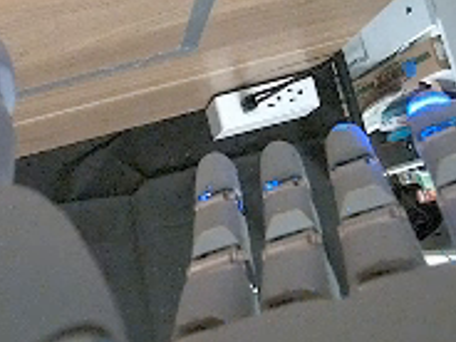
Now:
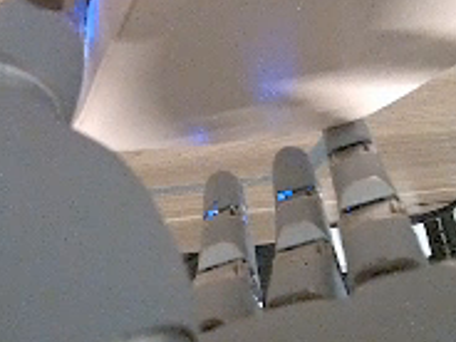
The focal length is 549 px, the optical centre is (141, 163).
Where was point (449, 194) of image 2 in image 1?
[336, 47]
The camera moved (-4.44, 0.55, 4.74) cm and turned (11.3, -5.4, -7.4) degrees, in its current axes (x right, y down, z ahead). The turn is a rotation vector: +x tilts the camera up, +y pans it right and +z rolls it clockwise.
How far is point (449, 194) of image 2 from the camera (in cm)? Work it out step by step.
Same point in image 1: (336, 47)
Lens distortion: small, but non-square pixels can throw off triangulation
Depth by eye ~ 63.4 cm
